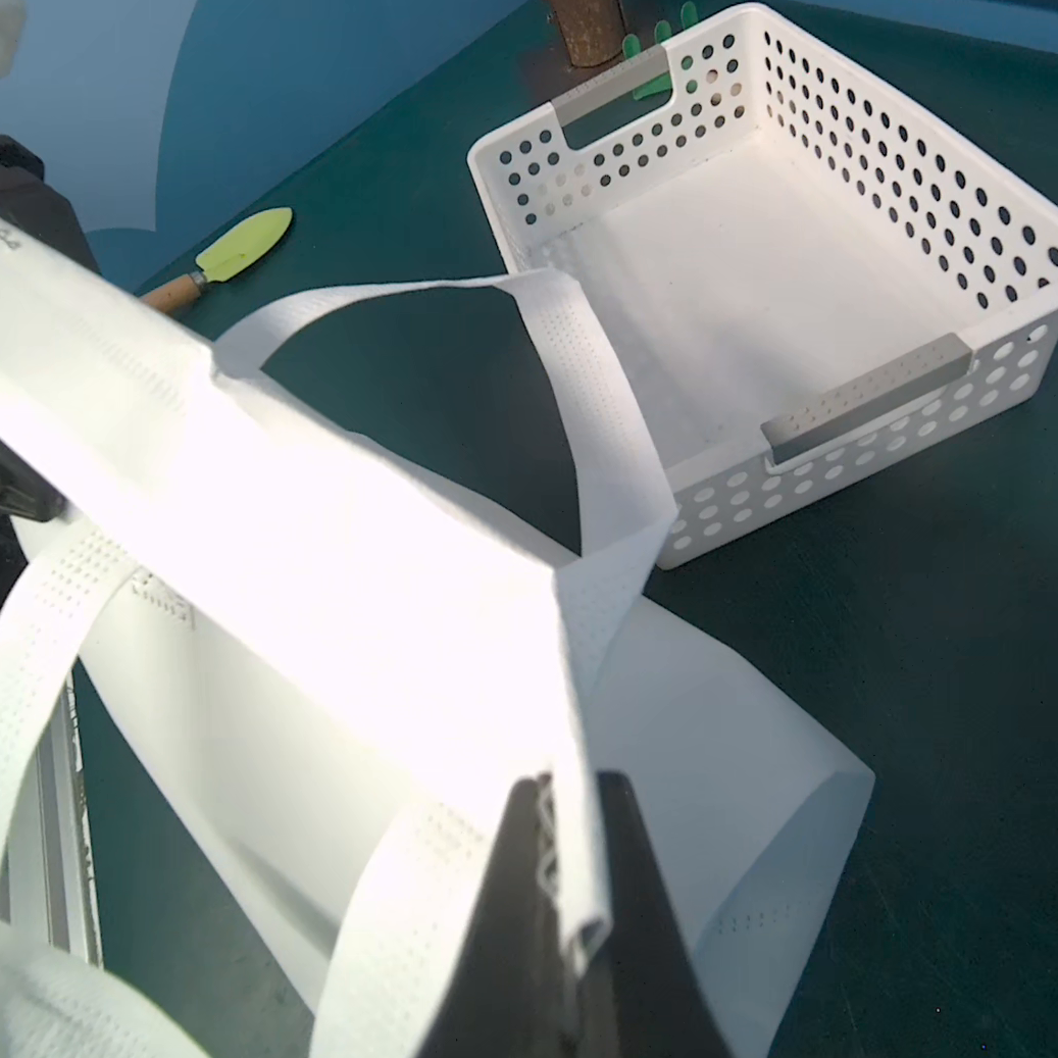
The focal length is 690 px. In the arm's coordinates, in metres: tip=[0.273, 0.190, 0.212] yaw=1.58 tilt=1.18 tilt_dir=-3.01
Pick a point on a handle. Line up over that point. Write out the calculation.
Handle: at (924, 368)
Spot straight below the gripper: (714, 973)
Gap right in the picture ≈ 0.114 m
Gap up in the picture ≈ 0.165 m
Picture right, in the arm's axes = (cos(yaw), sin(yaw)) = (cos(1.58), sin(1.58)) = (-0.009, 1.000)
Picture up, in the arm's axes = (-sin(yaw), cos(yaw)) = (-1.000, -0.009)
Move = gap right × picture right + gap up × picture up = 0.114 × (-0.009, 1.000) + 0.165 × (-1.000, -0.009) = (-0.166, 0.113) m
Goal = tip + move = (0.273, 0.190) + (-0.166, 0.113) = (0.107, 0.303) m
Length of the move = √((-0.166)² + 0.113²) = 0.201 m
Lined up already (within 0.02 m)? 0.201 ≥ 0.02, so no
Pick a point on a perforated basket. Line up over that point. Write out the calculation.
Perforated basket: at (837, 287)
Spot straight below the gripper: (714, 973)
Gap right in the picture ≈ 0.119 m
Gap up in the picture ≈ 0.299 m
Picture right, in the arm's axes = (cos(yaw), sin(yaw)) = (cos(1.58), sin(1.58)) = (-0.009, 1.000)
Picture up, in the arm's axes = (-sin(yaw), cos(yaw)) = (-1.000, -0.009)
Move = gap right × picture right + gap up × picture up = 0.119 × (-0.009, 1.000) + 0.299 × (-1.000, -0.009) = (-0.300, 0.116) m
Goal = tip + move = (0.273, 0.190) + (-0.300, 0.116) = (-0.027, 0.306) m
Length of the move = √((-0.300)² + 0.116²) = 0.322 m
Lined up already (within 0.02 m)? 0.322 ≥ 0.02, so no
